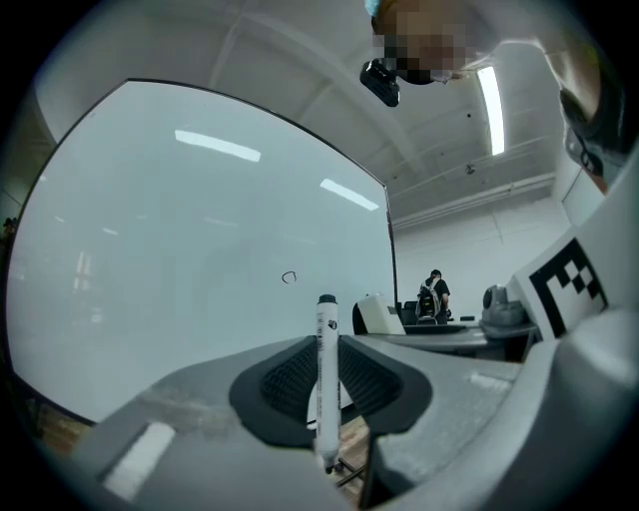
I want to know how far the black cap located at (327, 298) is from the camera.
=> 4.5 inches
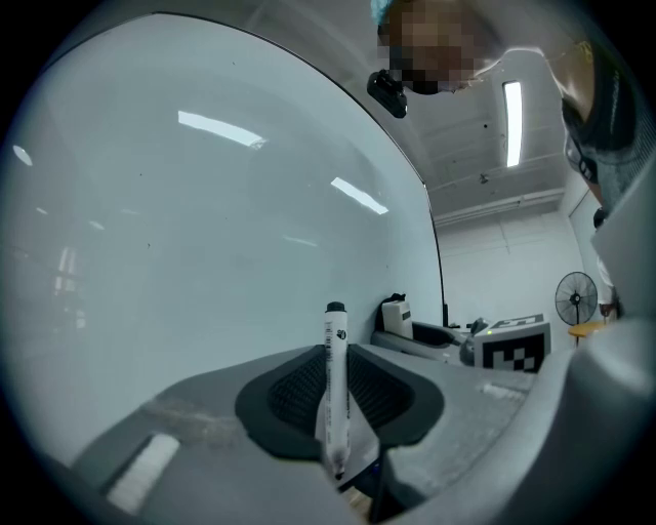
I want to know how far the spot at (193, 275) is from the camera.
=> 3.4 inches
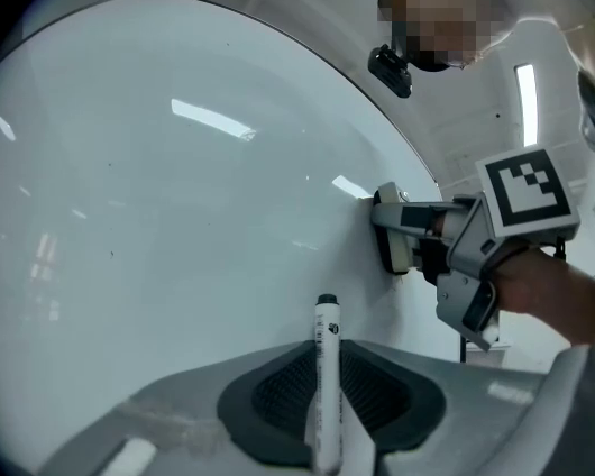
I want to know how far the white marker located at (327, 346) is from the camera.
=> 3.7 inches
